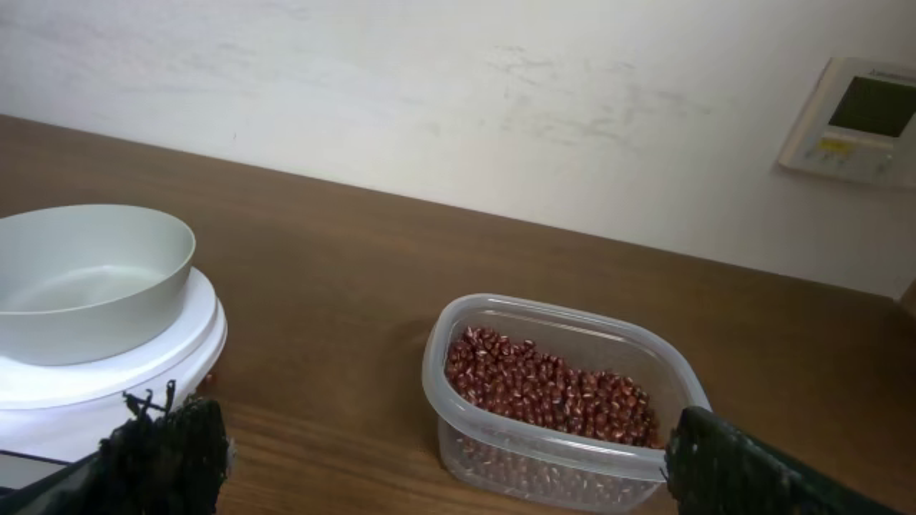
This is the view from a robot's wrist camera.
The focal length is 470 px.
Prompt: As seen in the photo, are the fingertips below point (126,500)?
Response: Nope.

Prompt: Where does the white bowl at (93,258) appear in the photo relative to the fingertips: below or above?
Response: Above.

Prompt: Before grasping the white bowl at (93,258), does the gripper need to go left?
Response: Yep.

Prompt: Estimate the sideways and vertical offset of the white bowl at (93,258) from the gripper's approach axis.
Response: 24.7 cm left, then 6.0 cm down.

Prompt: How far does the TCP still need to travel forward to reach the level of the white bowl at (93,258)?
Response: 21.1 cm forward.

